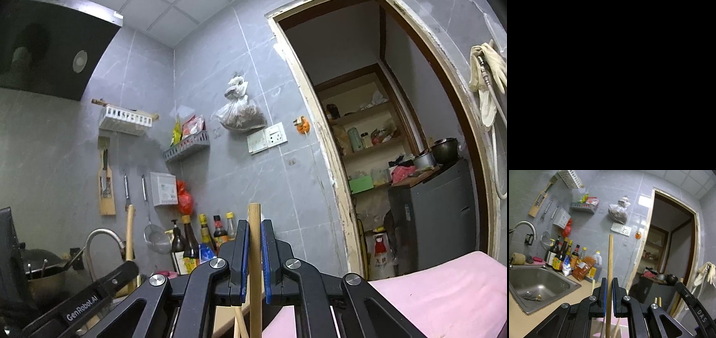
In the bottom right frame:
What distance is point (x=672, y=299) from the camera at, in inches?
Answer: Roughly 40.3in
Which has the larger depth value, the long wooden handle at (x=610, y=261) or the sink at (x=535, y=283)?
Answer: The sink
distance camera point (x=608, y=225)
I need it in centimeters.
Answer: Roughly 79.1cm
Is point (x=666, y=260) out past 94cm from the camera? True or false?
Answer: True
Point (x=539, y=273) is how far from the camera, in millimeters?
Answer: Roughly 463mm
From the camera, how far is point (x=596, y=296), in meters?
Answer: Roughly 0.083m
